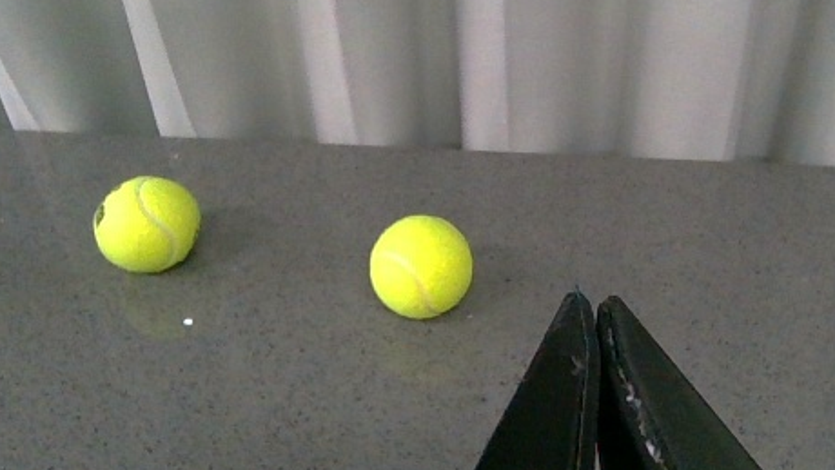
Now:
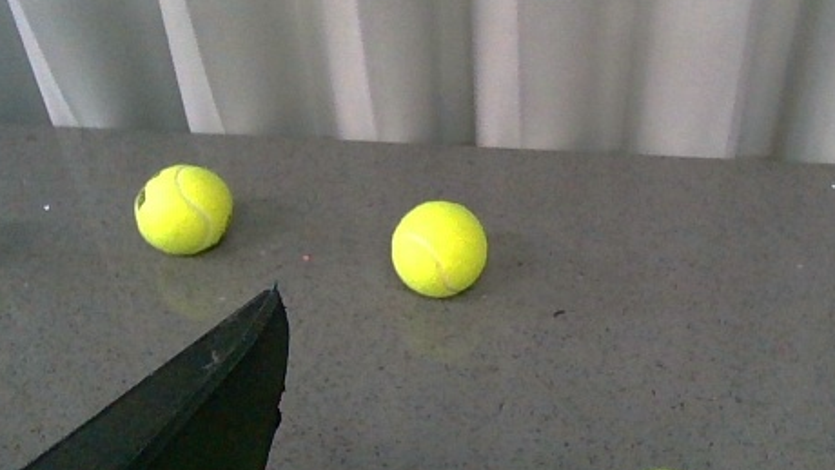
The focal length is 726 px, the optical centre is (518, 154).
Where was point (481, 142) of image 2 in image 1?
[468, 145]
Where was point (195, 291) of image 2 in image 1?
[159, 313]
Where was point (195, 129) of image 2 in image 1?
[164, 133]
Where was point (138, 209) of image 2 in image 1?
[97, 226]
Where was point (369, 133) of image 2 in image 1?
[349, 135]
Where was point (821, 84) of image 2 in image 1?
[823, 83]
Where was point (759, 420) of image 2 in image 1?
[765, 453]
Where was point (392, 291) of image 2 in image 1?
[372, 311]
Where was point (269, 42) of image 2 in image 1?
[242, 41]
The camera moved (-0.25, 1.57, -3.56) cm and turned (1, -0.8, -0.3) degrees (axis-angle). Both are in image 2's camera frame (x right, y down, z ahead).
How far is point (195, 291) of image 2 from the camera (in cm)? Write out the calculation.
Match in image 1: (159, 313)
Lens distortion: small
Corrected for the turn = (159, 313) rotated by (-1, 0.8, 0.3) degrees = (169, 323)
Parallax in y = 323 - 291 = 32 px
Pixels from centre = 323 - 154 = 169 px
Depth = (focal length · move down - pixels from centre · move ahead) / parallax = (726 · 1.57 - 169 · (-3.56)) / 32 = (1139.82 - (-601.64)) / 32 = 1741.46 / 32 = 54.4 cm
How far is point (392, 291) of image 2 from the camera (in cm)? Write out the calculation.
Match in image 1: (372, 311)
Lens distortion: small
Corrected for the turn = (372, 311) rotated by (-1, 0.8, 0.3) degrees = (381, 323)
Parallax in y = 323 - 291 = 32 px
Pixels from centre = 323 - 154 = 169 px
Depth = (focal length · move down - pixels from centre · move ahead) / parallax = (726 · 1.57 - 169 · (-3.56)) / 32 = (1139.82 - (-601.64)) / 32 = 1741.46 / 32 = 54.4 cm
